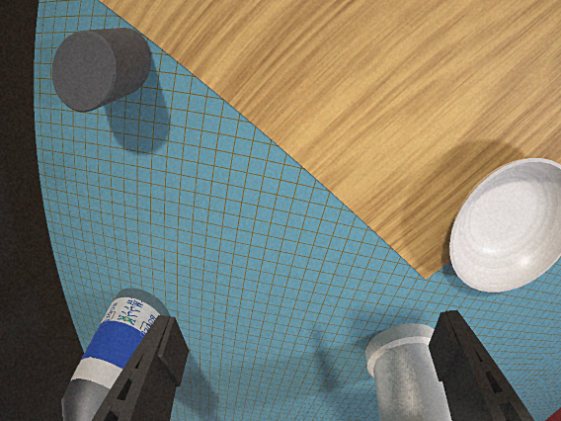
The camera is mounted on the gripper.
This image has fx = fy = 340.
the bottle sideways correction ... Left: 17.8 centimetres
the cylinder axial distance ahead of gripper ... 12.9 centimetres
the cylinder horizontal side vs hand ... Left
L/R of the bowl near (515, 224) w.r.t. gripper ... Right
